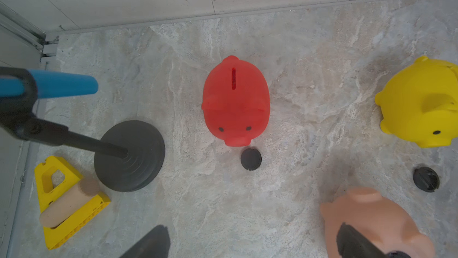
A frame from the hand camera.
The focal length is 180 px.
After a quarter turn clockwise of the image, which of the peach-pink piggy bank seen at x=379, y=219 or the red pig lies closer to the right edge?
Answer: the red pig
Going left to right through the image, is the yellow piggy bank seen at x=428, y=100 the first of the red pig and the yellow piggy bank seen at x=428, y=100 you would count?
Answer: no
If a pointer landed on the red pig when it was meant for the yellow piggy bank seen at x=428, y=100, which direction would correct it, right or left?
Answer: right
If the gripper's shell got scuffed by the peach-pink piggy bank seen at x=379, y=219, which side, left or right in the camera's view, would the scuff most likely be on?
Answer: right
